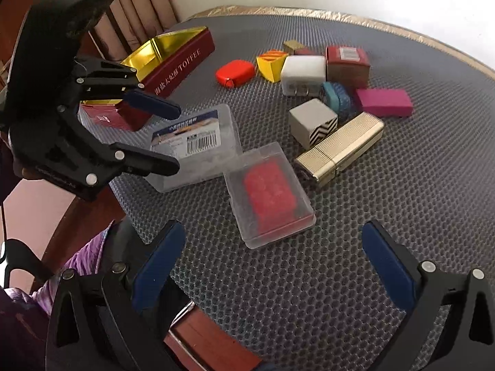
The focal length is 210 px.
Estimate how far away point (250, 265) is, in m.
0.151
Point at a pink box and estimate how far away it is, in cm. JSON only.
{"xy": [378, 102], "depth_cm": 20.8}
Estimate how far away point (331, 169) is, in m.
0.171
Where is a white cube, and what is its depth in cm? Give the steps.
Location: (313, 120)
Edge pixels: (300, 104), (324, 138)
Span in the image = √((324 − 300)² + (138 − 104)²) = 42 px
Physical span ≈ 4.0 cm
Depth = focal length × physical span ÷ span in the image = 210 × 4.0 ÷ 42 = 20.0 cm
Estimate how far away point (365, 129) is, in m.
0.182
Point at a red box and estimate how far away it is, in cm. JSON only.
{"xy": [178, 52], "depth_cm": 30.0}
